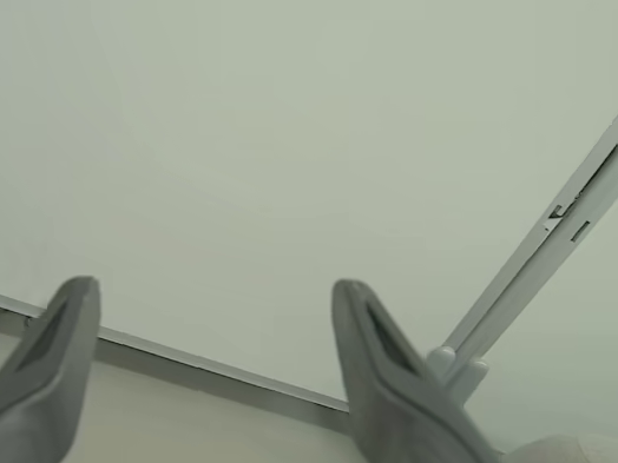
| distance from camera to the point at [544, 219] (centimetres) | 86.8 |
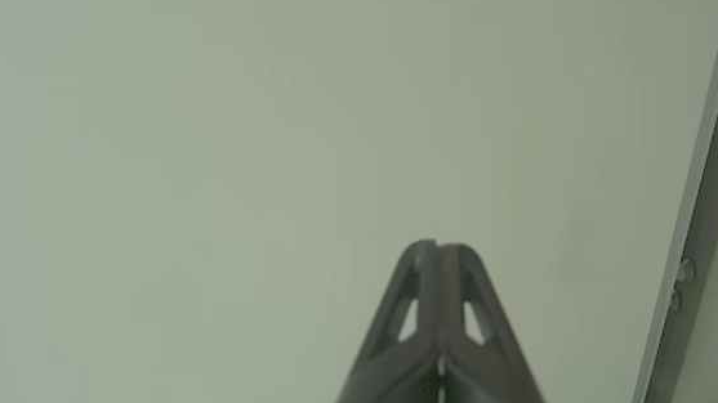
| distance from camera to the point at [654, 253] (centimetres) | 84.4 |
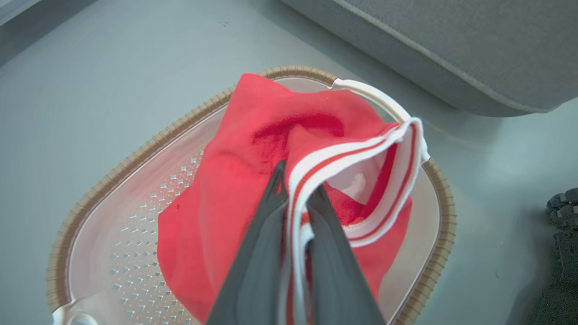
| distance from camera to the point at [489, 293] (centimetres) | 30.7 |
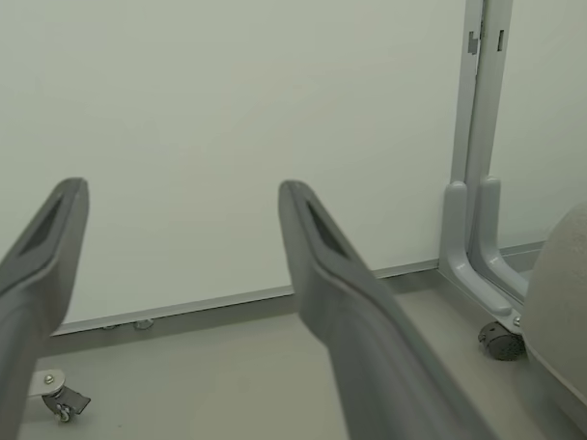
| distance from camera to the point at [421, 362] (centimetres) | 7.7 |
